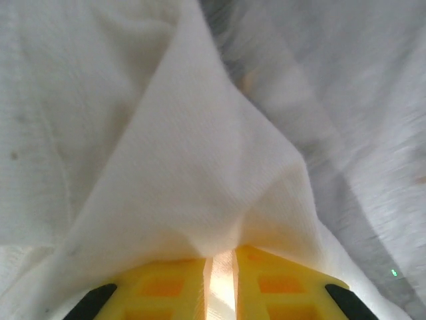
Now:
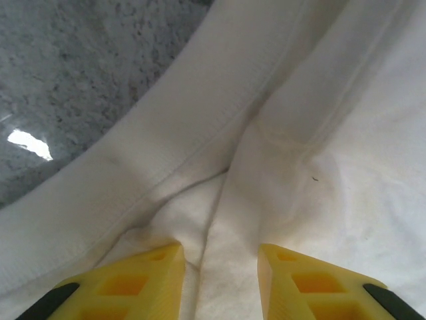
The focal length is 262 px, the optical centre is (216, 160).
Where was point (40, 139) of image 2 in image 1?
out of view
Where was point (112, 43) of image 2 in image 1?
out of view
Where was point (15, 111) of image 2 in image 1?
out of view
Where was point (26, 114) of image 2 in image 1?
out of view
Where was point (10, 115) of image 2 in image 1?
out of view
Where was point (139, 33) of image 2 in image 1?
out of view
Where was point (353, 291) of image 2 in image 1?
on the gripper
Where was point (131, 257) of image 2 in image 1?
on the gripper
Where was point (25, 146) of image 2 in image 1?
out of view
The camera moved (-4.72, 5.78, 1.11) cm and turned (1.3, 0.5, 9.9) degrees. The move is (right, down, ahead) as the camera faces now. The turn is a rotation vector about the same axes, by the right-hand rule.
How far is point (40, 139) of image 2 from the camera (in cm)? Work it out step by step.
Same point in image 1: out of view, so can't triangulate
Depth ≈ 6.5 cm
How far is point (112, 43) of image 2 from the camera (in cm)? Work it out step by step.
Same point in image 1: out of view, so can't triangulate
Depth ≈ 5.9 cm
